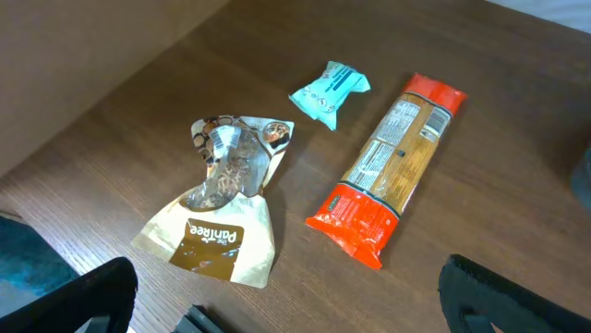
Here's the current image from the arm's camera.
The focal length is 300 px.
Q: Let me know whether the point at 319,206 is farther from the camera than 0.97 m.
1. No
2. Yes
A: 1. No
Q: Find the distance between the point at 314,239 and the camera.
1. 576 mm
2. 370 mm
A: 2. 370 mm
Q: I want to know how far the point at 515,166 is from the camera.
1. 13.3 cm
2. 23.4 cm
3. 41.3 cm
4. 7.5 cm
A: 3. 41.3 cm
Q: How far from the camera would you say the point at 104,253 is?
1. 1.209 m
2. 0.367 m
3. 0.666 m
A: 2. 0.367 m
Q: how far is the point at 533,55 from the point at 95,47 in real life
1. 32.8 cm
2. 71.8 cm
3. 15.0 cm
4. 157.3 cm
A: 2. 71.8 cm
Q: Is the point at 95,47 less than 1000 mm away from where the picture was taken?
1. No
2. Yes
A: 2. Yes
